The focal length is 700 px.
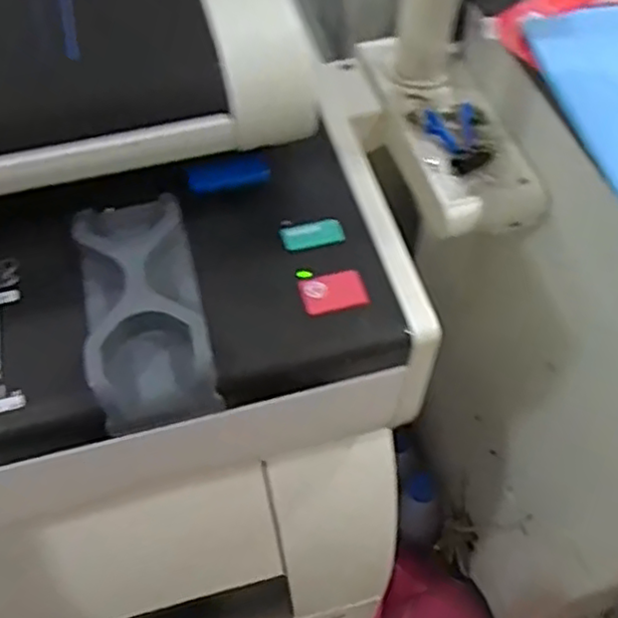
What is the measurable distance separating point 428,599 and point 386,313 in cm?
107.2

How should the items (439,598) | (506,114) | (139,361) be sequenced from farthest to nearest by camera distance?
(439,598), (506,114), (139,361)

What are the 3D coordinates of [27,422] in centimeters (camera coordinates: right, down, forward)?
(-14.1, 5.7, 34.6)

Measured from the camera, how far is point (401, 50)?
0.77 meters

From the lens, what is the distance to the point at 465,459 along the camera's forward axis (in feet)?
3.69

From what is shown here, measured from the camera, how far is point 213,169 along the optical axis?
39.7 centimetres

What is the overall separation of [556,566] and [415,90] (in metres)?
0.66

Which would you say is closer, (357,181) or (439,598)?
(357,181)

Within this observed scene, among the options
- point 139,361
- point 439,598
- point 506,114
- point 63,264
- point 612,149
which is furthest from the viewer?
point 439,598

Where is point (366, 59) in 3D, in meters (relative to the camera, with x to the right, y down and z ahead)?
(0.067, -0.289, 0.810)

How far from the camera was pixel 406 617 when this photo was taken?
1.29m

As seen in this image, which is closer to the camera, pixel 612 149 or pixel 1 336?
pixel 1 336

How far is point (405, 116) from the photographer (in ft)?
2.49

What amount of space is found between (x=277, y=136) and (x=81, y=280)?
137 mm

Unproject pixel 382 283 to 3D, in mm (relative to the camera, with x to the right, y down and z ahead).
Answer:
(41, -14, 385)

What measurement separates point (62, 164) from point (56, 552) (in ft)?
1.14

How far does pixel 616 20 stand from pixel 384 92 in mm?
238

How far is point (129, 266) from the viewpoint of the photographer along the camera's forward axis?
372mm

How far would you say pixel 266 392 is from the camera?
0.37 m

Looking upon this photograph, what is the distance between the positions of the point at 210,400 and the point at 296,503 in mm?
264

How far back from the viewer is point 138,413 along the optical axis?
13.69 inches

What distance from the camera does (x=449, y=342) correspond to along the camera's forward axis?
3.372ft

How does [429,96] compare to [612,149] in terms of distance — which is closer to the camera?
[612,149]
